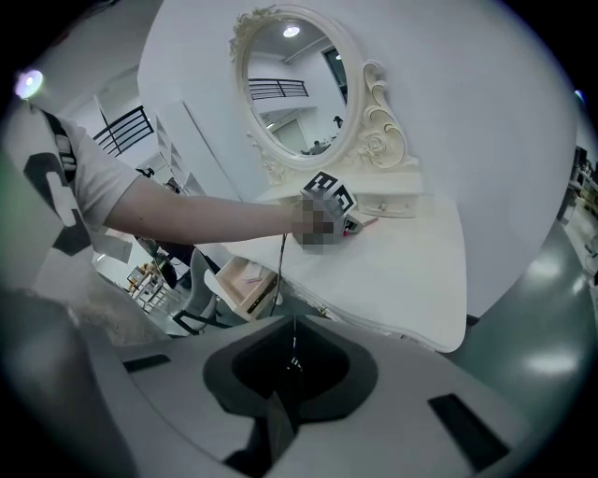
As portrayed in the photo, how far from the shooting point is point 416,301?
193 millimetres

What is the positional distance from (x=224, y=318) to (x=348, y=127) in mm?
1777

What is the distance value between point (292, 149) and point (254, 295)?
2.131 ft

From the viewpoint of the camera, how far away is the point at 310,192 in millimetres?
254

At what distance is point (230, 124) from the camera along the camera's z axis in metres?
0.657

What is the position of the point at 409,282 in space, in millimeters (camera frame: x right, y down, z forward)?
(213, 66, 221)

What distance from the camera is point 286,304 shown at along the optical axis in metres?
1.191

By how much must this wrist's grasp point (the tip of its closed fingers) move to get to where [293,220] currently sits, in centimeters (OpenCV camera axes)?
(0.1, -10.5, 16.9)

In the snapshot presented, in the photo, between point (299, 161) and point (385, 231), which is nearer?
point (385, 231)

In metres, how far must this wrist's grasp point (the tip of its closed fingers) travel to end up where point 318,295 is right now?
0.193

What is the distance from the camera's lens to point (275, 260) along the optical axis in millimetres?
430

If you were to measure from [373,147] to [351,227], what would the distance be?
0.270 meters

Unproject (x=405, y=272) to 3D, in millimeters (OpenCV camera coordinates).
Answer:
(216, 50, 239)

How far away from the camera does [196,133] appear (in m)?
0.864

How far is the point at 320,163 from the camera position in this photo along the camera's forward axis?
19.67 inches

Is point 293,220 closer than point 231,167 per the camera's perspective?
Yes

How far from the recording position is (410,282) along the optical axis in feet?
0.722

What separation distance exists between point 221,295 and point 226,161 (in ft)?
3.425

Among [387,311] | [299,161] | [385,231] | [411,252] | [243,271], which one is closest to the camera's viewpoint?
[387,311]

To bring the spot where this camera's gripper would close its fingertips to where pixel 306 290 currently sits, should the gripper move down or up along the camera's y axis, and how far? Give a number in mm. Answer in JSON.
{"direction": "down", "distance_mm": 48}

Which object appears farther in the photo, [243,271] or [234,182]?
[234,182]

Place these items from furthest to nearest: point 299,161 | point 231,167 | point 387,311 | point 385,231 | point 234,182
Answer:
point 234,182 > point 231,167 > point 299,161 > point 385,231 > point 387,311

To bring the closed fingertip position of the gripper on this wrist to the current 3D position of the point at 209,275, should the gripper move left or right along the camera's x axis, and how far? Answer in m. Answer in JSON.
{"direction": "left", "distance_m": 0.418}

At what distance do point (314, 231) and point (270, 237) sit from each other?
28.0 centimetres

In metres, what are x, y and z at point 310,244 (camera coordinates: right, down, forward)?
(0.032, -0.007, 0.325)

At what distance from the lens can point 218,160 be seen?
1.032 meters

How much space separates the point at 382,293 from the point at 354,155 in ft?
1.426
